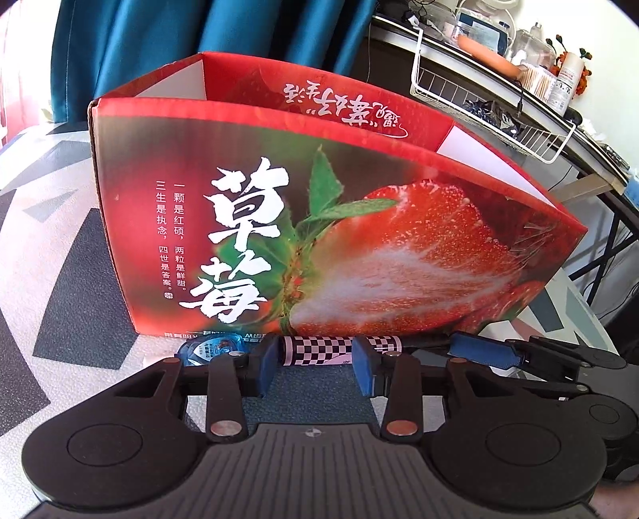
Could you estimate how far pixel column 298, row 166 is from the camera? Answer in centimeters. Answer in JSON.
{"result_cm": 9.6}
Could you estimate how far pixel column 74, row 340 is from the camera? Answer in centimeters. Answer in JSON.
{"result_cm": 12.8}
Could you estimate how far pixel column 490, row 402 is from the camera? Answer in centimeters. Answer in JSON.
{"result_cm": 6.3}
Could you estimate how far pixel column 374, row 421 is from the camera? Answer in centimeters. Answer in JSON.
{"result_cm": 15.2}
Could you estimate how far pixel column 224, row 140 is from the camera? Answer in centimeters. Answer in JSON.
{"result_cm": 8.4}
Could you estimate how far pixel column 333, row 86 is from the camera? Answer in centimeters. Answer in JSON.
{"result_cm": 26.3}
